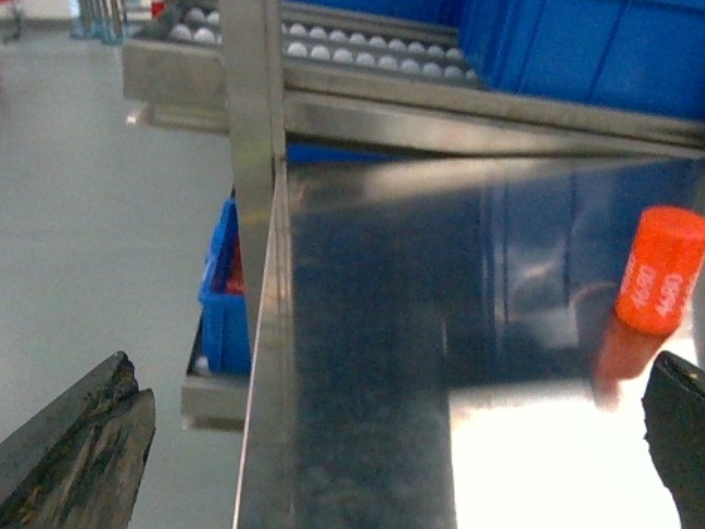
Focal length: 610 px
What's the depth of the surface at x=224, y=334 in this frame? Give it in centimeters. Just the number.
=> 114.3
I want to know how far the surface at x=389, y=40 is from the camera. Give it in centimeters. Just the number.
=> 113.3
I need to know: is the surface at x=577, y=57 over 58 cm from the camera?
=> Yes
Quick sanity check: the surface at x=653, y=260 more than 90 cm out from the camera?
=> No
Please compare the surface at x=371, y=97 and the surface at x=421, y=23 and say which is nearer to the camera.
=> surface at x=371, y=97
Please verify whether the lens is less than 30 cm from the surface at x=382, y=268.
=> No
